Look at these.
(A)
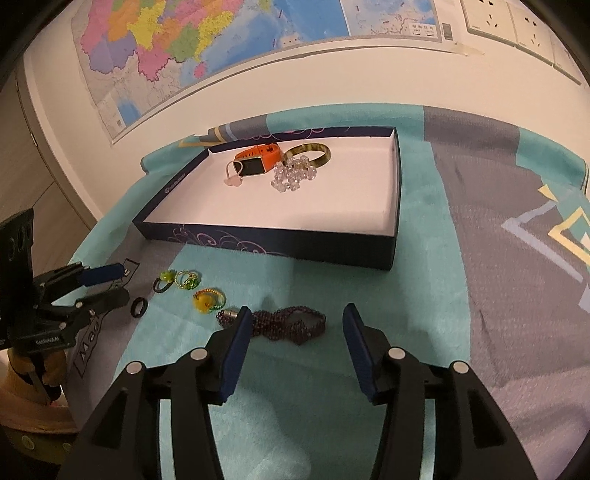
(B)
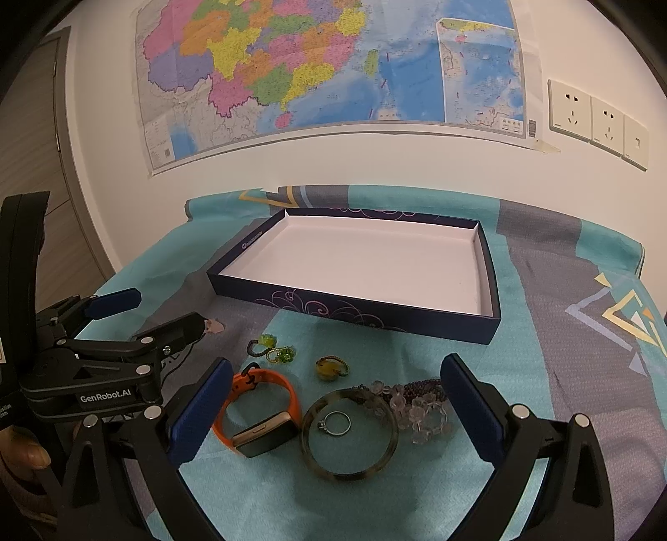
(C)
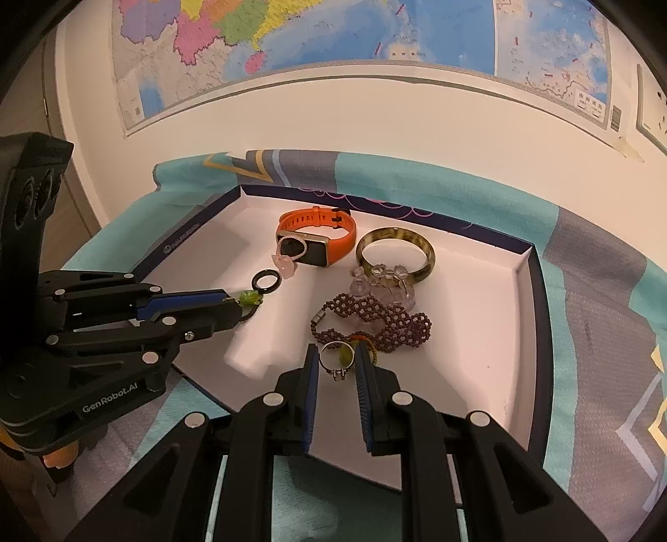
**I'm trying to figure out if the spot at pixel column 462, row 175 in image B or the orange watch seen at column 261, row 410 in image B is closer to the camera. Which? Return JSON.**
{"answer": "orange watch seen at column 261, row 410 in image B"}

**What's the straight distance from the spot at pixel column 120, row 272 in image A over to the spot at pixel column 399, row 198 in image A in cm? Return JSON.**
{"answer_cm": 27.5}

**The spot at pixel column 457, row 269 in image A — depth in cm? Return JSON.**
{"answer_cm": 12.7}

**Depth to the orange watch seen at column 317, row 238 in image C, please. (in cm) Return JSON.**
{"answer_cm": 18.1}

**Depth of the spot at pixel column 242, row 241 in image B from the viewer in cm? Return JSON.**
{"answer_cm": 32.1}

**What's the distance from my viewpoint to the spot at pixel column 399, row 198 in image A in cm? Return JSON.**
{"answer_cm": 14.1}

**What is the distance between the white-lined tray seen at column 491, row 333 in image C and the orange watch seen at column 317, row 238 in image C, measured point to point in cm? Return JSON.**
{"answer_cm": 13.8}

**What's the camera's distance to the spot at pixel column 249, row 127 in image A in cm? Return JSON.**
{"answer_cm": 35.6}

